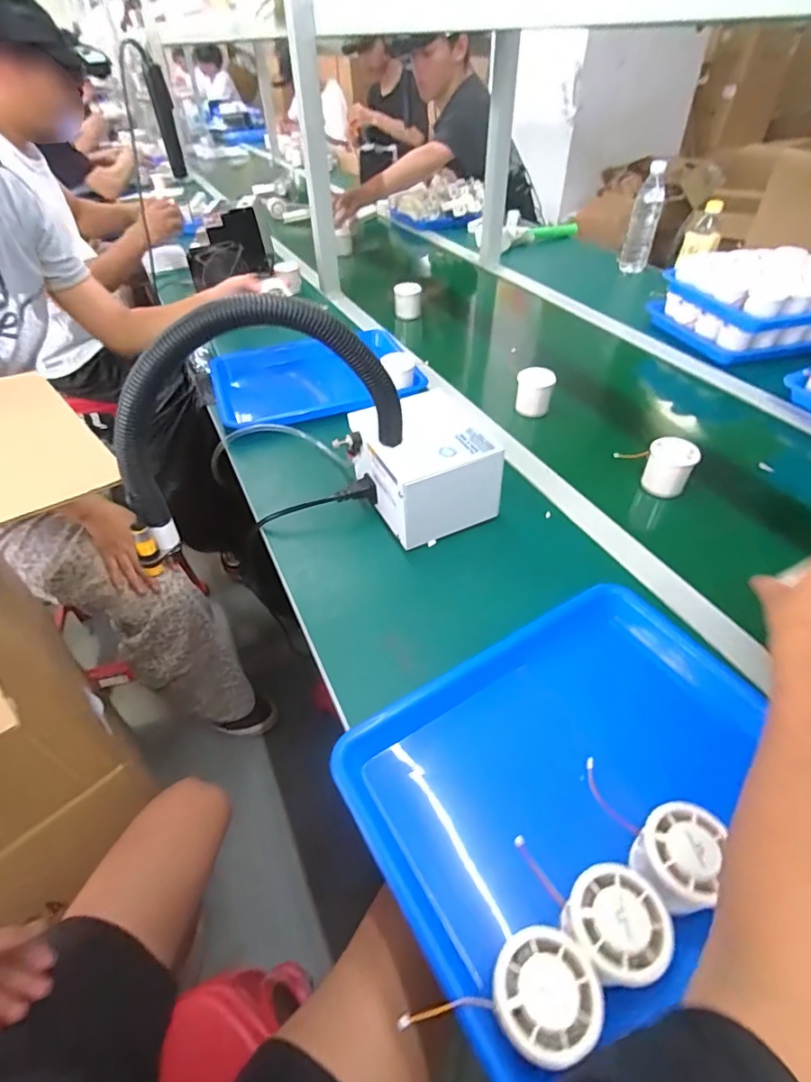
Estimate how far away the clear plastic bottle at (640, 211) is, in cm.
125.6
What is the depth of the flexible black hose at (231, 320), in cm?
51.8
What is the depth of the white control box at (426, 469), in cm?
64.0
